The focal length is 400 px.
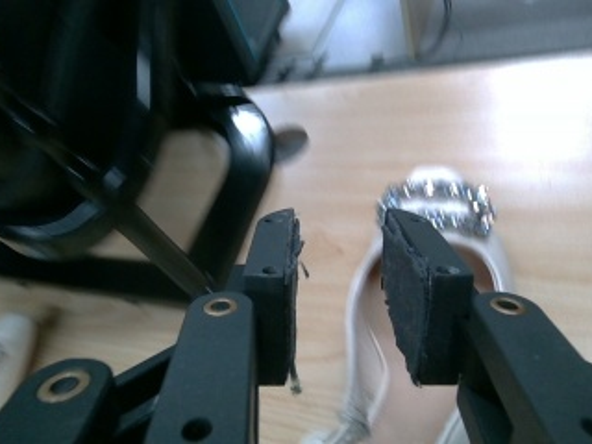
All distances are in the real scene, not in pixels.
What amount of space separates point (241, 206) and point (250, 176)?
1.19 inches

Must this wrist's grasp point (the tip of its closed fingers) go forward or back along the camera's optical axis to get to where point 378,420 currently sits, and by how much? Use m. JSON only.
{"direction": "forward", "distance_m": 0.078}

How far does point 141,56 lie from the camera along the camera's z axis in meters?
0.202

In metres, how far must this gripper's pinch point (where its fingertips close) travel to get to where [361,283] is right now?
0.127

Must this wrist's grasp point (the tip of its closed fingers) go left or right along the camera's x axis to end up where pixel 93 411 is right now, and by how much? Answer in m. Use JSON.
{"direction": "left", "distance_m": 0.038}

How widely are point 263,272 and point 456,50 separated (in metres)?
1.643

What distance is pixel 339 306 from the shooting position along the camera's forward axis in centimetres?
23.3

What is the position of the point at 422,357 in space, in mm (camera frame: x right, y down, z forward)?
(25, 26, 77)

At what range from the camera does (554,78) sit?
11.09 inches

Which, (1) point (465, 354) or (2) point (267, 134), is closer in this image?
(1) point (465, 354)

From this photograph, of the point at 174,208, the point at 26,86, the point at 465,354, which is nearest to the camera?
the point at 465,354

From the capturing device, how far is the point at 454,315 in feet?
0.241

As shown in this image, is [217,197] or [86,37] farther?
[217,197]

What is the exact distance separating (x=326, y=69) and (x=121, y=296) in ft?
5.033

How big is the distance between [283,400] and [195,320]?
6.46 inches

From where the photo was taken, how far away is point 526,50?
4.407 ft

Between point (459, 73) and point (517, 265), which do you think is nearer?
point (517, 265)

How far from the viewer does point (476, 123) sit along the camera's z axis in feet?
0.927

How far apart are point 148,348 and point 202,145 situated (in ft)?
0.650

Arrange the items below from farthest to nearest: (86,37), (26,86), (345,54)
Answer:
(345,54), (86,37), (26,86)

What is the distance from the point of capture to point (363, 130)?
0.319 metres

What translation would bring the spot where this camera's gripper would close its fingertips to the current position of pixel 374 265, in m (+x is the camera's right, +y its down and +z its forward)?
(0.035, 0.020, 0.129)

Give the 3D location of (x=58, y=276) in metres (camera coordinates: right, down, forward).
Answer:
(-0.189, 0.043, 0.323)

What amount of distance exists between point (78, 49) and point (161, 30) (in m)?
0.043

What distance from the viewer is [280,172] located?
323 mm

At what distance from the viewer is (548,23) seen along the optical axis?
4.571 feet

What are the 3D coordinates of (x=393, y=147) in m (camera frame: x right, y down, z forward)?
(0.072, -0.056, 0.296)
